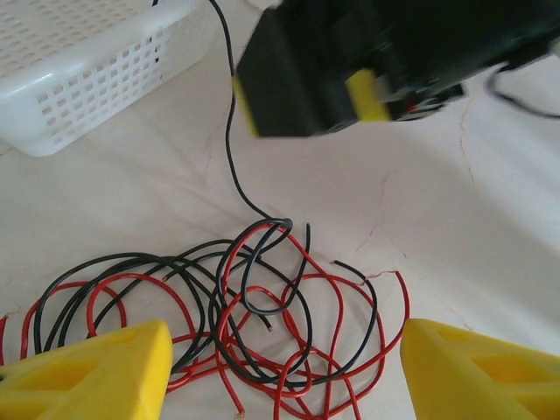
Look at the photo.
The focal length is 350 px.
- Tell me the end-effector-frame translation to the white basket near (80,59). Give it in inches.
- Shift 4.5 in left, 2.6 in up and 5.4 in forward.
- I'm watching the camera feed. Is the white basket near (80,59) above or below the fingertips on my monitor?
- The white basket near (80,59) appears above the fingertips in the image.
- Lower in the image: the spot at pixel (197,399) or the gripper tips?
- In the image, the spot at pixel (197,399) appears lower than the gripper tips.
